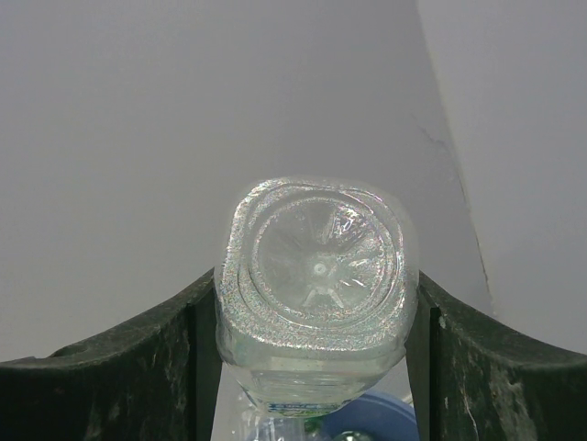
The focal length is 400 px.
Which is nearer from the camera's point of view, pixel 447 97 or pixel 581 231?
pixel 581 231

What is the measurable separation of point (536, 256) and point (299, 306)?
436mm

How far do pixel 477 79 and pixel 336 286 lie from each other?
0.36 meters

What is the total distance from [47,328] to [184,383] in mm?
409

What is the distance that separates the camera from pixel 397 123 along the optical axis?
1.510 feet

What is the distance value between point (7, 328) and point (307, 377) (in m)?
0.42

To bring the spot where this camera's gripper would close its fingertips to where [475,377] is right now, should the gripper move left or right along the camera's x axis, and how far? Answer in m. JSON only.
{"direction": "right", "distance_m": 0.024}

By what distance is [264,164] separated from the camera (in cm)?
43.2

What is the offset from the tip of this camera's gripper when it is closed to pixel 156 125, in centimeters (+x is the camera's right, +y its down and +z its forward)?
(-13.8, -11.0, 24.6)

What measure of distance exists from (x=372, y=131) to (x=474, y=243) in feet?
0.81

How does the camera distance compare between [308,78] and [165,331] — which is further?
[308,78]

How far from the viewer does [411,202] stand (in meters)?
0.50

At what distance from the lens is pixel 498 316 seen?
0.64 m

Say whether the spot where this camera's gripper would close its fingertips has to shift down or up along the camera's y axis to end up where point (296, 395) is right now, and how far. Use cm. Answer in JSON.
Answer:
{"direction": "down", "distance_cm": 3.6}

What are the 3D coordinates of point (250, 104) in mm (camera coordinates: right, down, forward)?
(-42, -118, 411)

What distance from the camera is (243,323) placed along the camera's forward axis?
0.374ft

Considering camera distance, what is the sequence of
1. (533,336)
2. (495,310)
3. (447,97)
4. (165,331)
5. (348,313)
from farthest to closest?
(495,310), (533,336), (447,97), (348,313), (165,331)

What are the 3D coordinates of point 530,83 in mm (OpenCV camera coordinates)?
(205, -119, 324)

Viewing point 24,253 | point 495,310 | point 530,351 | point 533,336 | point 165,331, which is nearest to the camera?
point 530,351

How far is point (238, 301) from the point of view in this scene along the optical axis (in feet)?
0.39

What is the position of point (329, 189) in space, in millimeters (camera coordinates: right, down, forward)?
(13, -10, 134)

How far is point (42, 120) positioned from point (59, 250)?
0.12 m

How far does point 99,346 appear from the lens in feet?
0.26

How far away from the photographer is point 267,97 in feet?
1.36

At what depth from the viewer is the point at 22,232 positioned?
390 millimetres

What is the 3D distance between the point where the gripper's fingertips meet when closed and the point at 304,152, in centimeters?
30.5

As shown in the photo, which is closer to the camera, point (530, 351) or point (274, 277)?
point (530, 351)
